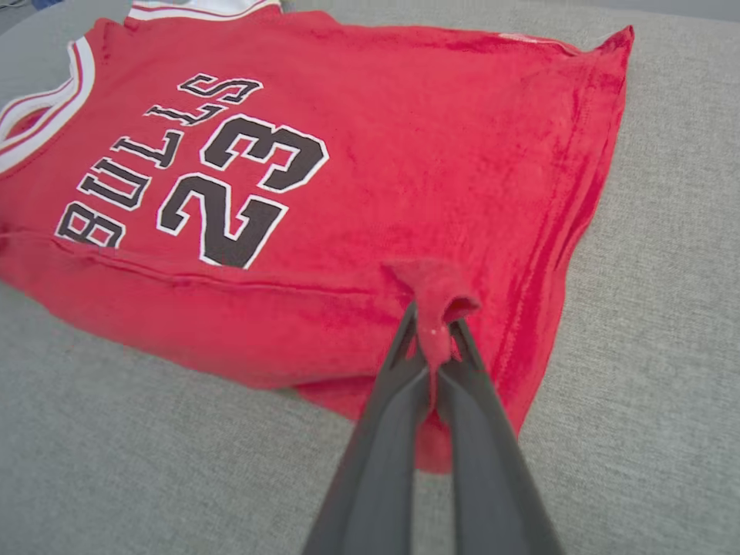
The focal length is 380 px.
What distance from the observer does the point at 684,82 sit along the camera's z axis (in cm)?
19.2

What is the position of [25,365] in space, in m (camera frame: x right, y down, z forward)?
(-0.177, 0.046, 0.211)

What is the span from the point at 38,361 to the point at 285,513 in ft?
0.52

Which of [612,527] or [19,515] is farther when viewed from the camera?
[19,515]

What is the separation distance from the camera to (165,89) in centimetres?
27.0

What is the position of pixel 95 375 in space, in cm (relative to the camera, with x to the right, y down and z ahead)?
(-13.2, 4.7, 19.6)

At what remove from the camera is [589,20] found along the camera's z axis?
24.0cm

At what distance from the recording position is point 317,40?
0.26 m

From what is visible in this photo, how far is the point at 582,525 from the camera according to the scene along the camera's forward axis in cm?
12.1

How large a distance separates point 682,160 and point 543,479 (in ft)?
0.54

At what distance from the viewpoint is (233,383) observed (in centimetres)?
17.5

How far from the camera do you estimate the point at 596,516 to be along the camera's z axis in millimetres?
121

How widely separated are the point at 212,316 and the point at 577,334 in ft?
0.53

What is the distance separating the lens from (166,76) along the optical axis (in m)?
0.28

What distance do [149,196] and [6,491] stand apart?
15.4cm

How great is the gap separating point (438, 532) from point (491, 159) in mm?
164

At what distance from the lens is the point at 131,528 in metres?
0.16

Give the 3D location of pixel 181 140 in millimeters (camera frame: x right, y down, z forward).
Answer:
(-112, -82, 239)

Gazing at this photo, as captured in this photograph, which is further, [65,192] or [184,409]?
[65,192]

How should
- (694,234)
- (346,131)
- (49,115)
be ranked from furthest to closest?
(49,115) > (346,131) > (694,234)

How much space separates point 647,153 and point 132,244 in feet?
0.89

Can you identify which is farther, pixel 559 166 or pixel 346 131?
pixel 346 131

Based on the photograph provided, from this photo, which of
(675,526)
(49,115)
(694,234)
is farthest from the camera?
(49,115)
